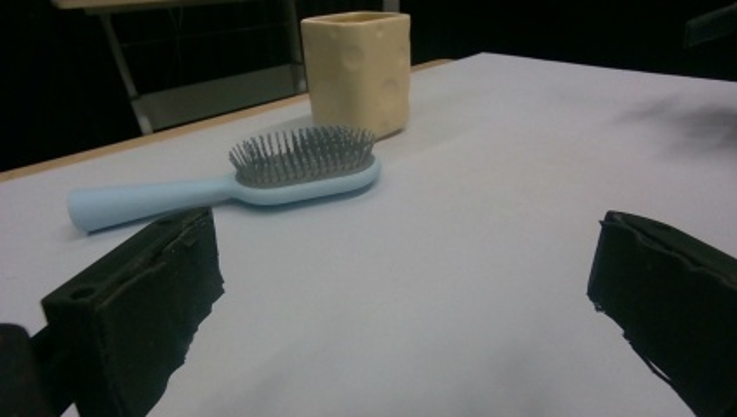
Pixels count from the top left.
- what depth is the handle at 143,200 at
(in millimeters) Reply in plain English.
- Somewhere near 268 millimeters.
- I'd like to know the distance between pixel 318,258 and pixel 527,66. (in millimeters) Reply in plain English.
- Roughly 552 millimeters.
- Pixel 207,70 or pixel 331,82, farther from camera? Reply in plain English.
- Pixel 207,70.
